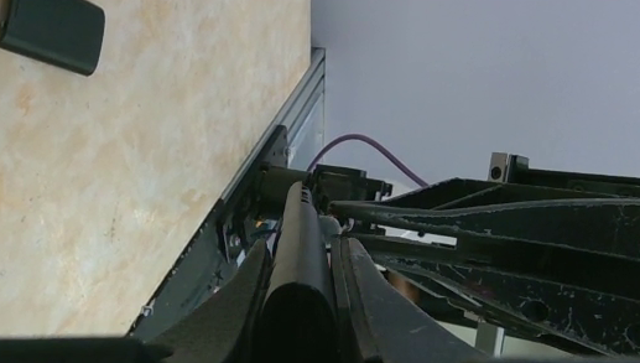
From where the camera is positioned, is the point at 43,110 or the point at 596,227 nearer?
the point at 596,227

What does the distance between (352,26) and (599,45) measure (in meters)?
0.344

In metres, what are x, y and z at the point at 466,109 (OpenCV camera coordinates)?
(0.226, -0.112, 0.835)

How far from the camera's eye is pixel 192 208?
0.481 m

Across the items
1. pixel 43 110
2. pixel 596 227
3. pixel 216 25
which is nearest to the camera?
pixel 596 227

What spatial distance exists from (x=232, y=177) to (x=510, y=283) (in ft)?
1.318

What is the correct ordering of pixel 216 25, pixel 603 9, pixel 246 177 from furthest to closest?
pixel 603 9 > pixel 246 177 > pixel 216 25

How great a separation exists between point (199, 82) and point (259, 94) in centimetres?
14.9

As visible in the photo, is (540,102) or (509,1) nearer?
(509,1)

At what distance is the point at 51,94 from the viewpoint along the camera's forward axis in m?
0.282

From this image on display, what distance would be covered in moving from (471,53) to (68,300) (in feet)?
2.115

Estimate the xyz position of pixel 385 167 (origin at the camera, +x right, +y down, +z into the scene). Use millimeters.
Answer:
(113, -24, 930)

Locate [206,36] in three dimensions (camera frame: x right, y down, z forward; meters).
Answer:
(-0.096, -0.122, 0.448)

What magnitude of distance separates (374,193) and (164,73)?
255mm

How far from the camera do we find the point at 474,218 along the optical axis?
200 mm

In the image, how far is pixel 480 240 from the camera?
0.206 metres

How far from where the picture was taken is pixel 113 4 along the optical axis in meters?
0.319

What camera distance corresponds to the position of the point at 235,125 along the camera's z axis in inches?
21.52

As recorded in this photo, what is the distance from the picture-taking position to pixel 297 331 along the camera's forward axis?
93 millimetres

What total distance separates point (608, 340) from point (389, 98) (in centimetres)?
70.2

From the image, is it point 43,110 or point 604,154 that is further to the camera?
point 604,154

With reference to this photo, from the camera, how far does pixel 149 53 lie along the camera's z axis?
367 millimetres

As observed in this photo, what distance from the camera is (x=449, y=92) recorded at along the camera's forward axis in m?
0.826
